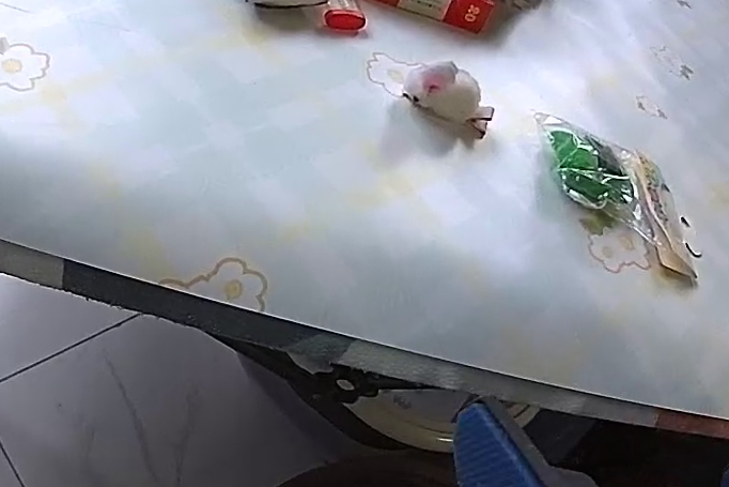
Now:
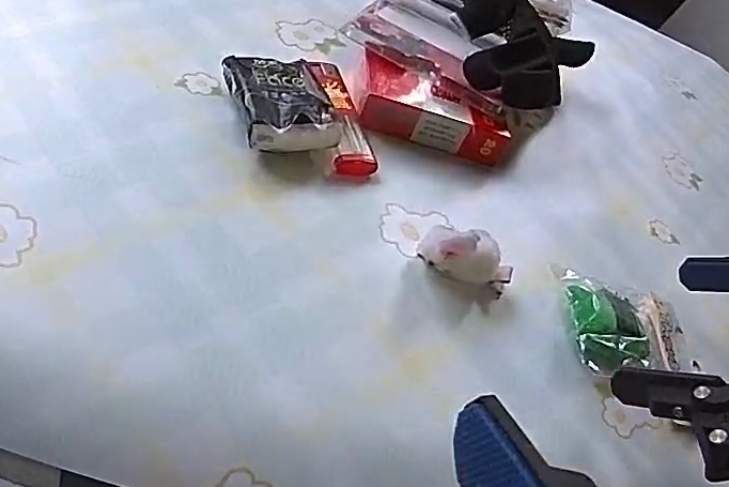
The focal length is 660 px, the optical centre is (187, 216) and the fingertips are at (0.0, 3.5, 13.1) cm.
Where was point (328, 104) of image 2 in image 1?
out of view
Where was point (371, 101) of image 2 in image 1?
out of view
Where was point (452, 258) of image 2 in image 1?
[434, 92]
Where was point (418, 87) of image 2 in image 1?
out of view
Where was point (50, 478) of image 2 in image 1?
[54, 270]
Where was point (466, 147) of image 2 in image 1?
[451, 13]
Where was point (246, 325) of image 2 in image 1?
[239, 138]
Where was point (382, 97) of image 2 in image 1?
out of view
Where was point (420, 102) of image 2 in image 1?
out of view
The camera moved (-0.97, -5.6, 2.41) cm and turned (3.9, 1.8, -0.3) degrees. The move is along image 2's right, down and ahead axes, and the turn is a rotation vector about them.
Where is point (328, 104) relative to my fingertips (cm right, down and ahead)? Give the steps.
Match in image 1: out of view, so can't triangulate
Depth ≈ 31.4 cm
Right of the camera ≈ 6.9 cm
Down from the camera ≈ -5.5 cm
From the fingertips = (right, down, depth) − fingertips = (6.9, -5.5, 31.4) − (0.0, 3.5, 13.1) = (6.9, -9.0, 18.3) cm
Between the fingers? no
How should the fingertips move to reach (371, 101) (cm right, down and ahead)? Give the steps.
Match in image 1: out of view, so can't triangulate
Depth ≈ 33.2 cm
Right of the camera ≈ 9.6 cm
Down from the camera ≈ -6.0 cm
From the fingertips = (right, down, depth) − fingertips = (9.6, -6.0, 33.2) − (0.0, 3.5, 13.1) = (9.6, -9.5, 20.1) cm
Between the fingers? no
